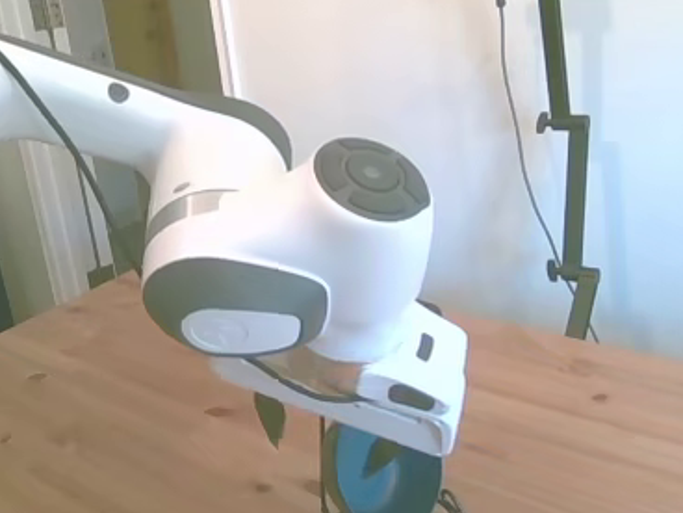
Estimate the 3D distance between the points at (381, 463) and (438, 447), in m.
0.078
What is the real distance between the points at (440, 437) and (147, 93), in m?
0.323
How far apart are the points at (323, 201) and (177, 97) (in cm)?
15.1
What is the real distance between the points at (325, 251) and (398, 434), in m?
0.217
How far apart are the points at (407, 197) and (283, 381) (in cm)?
22.5
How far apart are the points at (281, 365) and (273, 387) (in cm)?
3.0
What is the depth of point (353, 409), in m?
0.550
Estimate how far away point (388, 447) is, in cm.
57.8
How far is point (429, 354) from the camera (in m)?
0.498
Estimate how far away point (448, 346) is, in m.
0.508
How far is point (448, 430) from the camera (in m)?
0.511
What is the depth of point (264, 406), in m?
0.608
